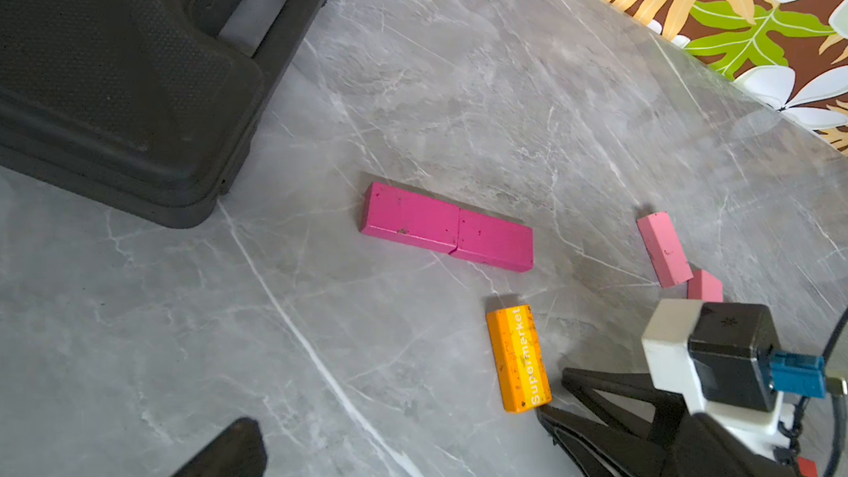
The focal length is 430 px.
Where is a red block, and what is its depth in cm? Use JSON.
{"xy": [499, 243], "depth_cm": 29.0}
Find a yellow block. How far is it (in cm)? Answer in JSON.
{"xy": [512, 323], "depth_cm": 27.3}
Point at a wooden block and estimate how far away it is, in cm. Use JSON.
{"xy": [660, 238], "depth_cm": 37.6}
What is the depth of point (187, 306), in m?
0.207
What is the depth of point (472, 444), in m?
0.251
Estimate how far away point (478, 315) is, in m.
0.281
